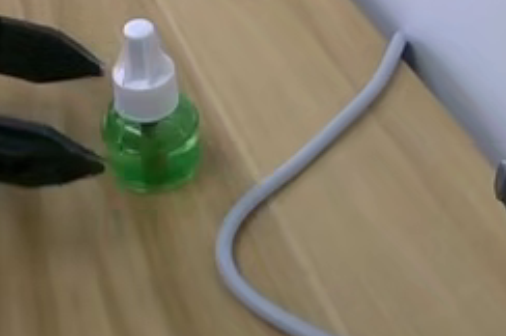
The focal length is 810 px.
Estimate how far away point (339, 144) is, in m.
0.380
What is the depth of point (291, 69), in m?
0.425
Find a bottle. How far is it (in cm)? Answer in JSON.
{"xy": [150, 129], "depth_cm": 35.9}
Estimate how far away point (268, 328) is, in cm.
30.8
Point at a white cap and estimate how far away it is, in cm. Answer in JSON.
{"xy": [146, 84], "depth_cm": 34.9}
